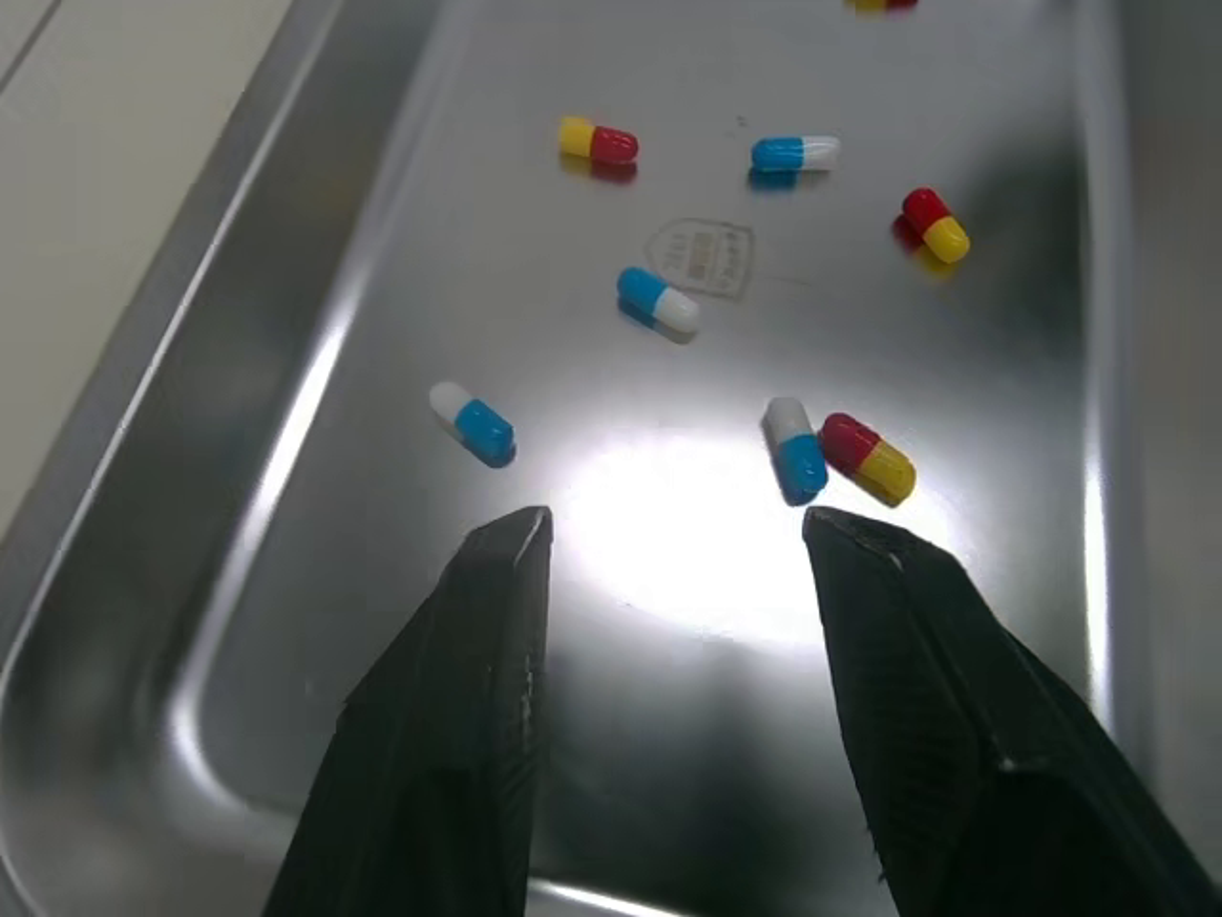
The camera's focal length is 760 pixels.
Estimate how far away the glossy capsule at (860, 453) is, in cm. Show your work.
Real span ≈ 2.0 cm
Opposite edges: (824, 427), (912, 491)
Apparent span = √((912 − 824)² + (491 − 427)²) = 109 px
Distance = focal length × real span ÷ apparent span = 760 × 2.0 ÷ 109 = 13.9 cm
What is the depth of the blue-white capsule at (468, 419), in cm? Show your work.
Real span ≈ 2.1 cm
Opposite edges: (432, 388), (512, 456)
Apparent span = √((512 − 432)² + (456 − 388)²) = 105 px
Distance = focal length × real span ÷ apparent span = 760 × 2.1 ÷ 105 = 15.2 cm
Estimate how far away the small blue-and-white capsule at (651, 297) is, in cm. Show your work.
Real span ≈ 1.9 cm
Opposite edges: (618, 278), (695, 324)
Apparent span = √((695 − 618)² + (324 − 278)²) = 90 px
Distance = focal length × real span ÷ apparent span = 760 × 1.9 ÷ 90 = 16.0 cm
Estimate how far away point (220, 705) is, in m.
0.13
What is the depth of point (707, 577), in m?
0.14
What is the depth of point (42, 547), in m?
0.12
